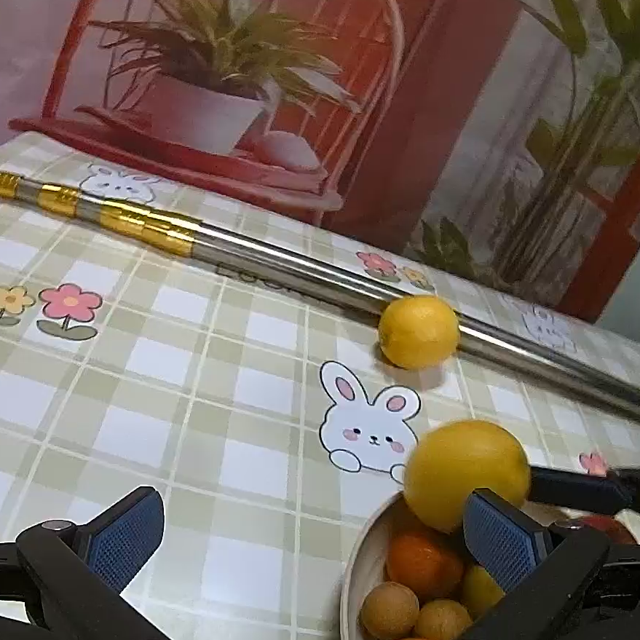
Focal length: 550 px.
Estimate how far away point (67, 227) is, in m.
0.386
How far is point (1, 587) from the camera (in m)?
0.085
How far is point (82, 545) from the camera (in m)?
0.098
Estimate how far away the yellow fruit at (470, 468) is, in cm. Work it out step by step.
True span ≈ 5.9 cm
Edges: (403, 495), (522, 449)
Apparent span = √((522 - 403)² + (495 - 449)²) = 128 px
Distance = focal length · true span / apparent span = 550 · 5.9 / 128 = 25.4 cm
